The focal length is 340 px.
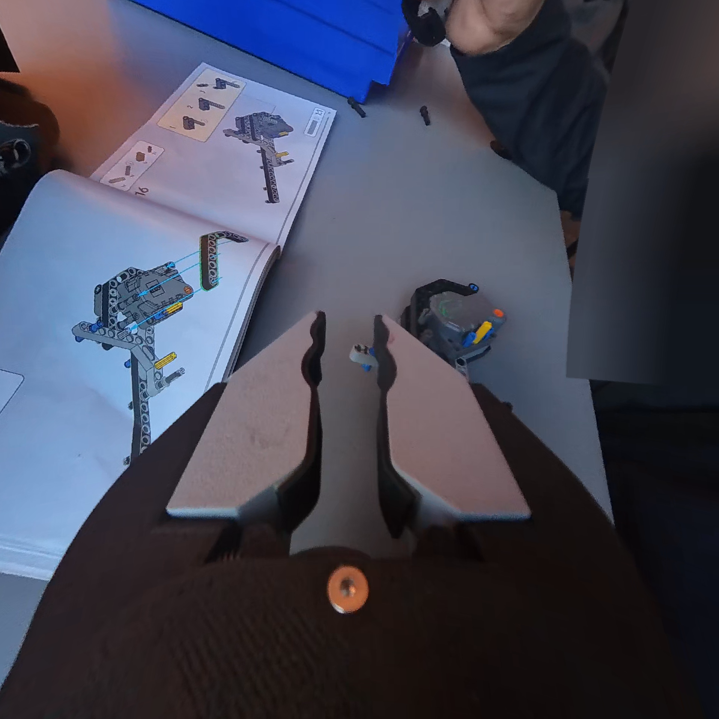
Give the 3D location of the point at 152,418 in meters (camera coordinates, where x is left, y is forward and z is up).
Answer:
(0.097, 0.160, -0.027)

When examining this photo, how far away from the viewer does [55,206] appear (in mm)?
174

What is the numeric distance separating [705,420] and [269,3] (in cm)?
47.4

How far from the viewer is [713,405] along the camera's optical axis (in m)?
0.24

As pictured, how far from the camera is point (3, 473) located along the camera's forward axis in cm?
14.0

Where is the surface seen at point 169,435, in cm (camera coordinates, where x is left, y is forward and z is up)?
(4.3, 7.8, -1.7)

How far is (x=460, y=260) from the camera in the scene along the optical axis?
0.923ft

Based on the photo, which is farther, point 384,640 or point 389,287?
point 389,287

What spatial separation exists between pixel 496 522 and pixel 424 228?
26.5 centimetres

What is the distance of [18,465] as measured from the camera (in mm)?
143

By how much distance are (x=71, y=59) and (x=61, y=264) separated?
22.1 cm

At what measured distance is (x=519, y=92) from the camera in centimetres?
30.9

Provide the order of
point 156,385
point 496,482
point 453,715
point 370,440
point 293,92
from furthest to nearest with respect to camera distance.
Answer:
point 293,92 → point 370,440 → point 156,385 → point 496,482 → point 453,715

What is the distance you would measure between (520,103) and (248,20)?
0.860 ft

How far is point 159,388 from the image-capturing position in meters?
0.16

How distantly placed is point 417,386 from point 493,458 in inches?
1.05

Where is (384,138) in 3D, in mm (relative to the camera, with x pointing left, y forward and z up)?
(-25, 330, 217)

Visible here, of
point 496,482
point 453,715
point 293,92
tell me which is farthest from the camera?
point 293,92

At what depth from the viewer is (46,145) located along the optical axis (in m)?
0.21

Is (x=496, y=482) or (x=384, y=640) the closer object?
(x=384, y=640)

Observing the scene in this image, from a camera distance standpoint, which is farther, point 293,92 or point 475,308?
point 293,92

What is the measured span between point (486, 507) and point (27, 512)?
0.18m

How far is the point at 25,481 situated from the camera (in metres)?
0.14
